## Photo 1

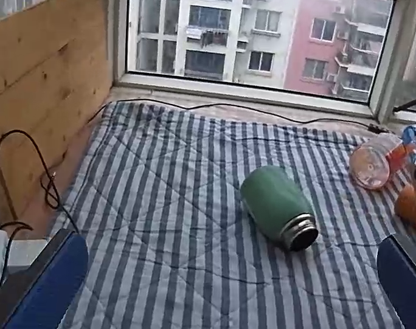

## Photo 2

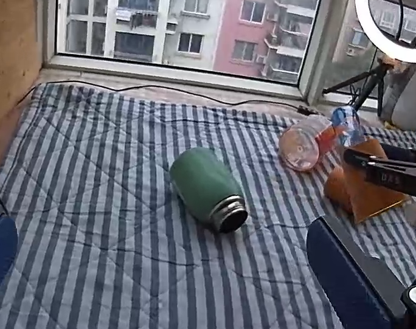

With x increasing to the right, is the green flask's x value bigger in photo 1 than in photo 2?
Yes.

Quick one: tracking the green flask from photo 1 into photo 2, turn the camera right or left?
Left.

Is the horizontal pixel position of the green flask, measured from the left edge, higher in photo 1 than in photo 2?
Yes.

